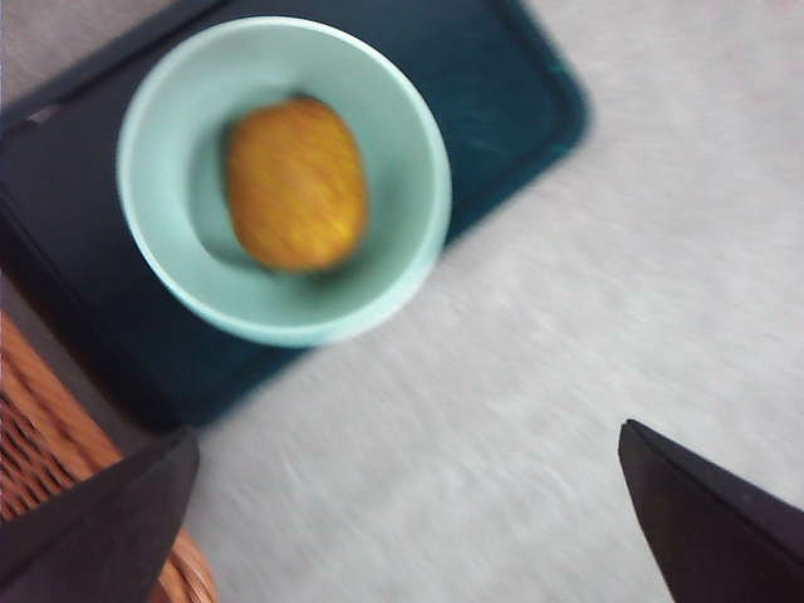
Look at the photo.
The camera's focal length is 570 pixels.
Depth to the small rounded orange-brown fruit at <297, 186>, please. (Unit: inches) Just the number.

9

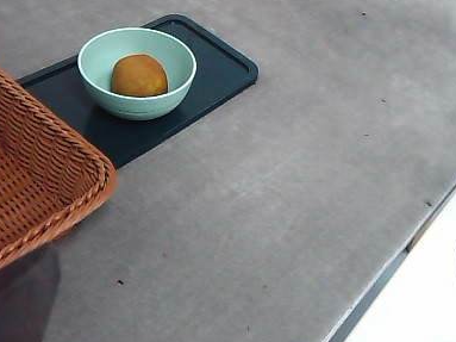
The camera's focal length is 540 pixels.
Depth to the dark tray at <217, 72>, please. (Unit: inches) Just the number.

26

